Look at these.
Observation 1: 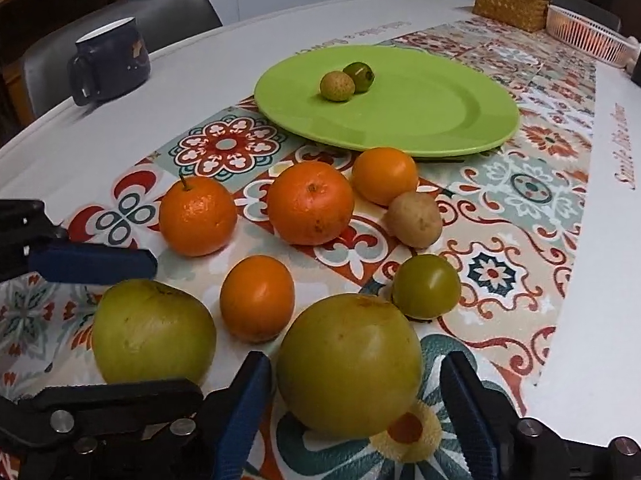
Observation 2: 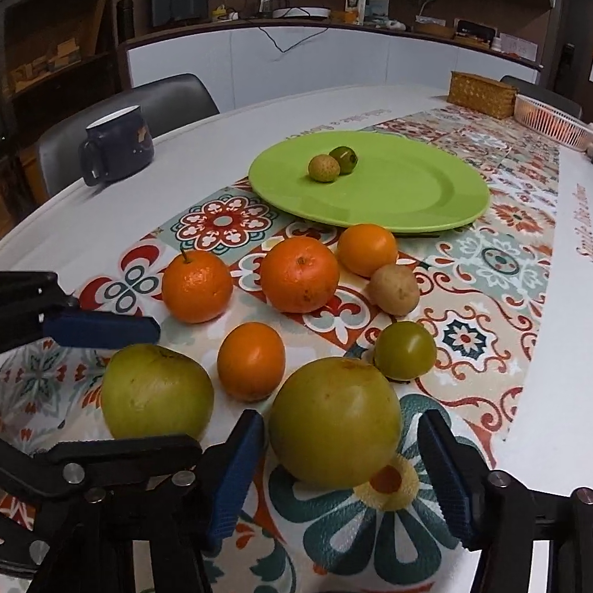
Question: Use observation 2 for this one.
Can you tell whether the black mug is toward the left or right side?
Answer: left

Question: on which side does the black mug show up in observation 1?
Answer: left

